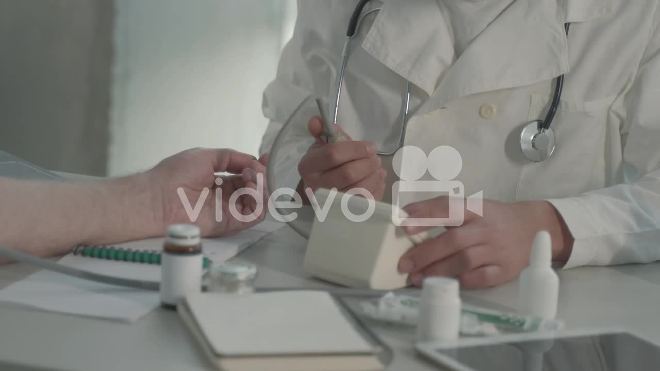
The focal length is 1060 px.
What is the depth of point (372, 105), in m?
1.47
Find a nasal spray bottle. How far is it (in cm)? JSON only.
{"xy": [539, 281], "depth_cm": 91.2}
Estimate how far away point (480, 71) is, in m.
1.31
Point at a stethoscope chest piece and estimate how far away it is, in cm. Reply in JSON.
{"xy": [537, 141], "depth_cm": 128.4}
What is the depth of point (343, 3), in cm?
150.5
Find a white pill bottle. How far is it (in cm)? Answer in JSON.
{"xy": [181, 265], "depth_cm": 89.3}
